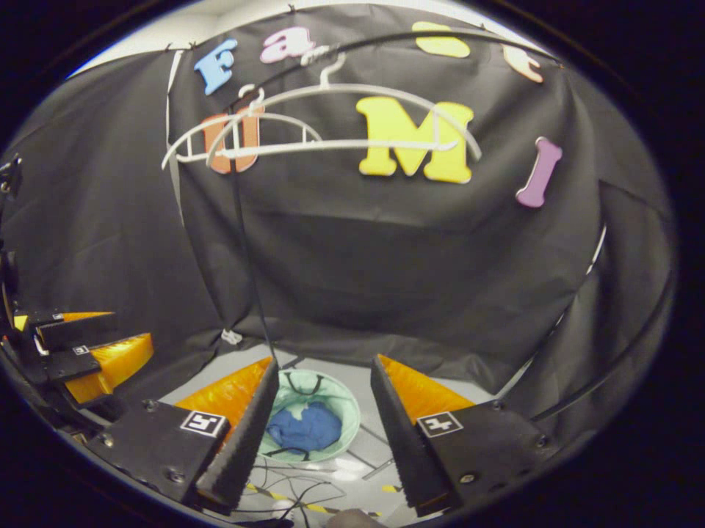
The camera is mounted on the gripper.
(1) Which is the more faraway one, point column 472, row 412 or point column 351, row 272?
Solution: Point column 351, row 272
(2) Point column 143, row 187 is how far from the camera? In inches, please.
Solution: 23.6 in
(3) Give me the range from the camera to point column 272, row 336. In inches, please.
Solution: 38.7 in
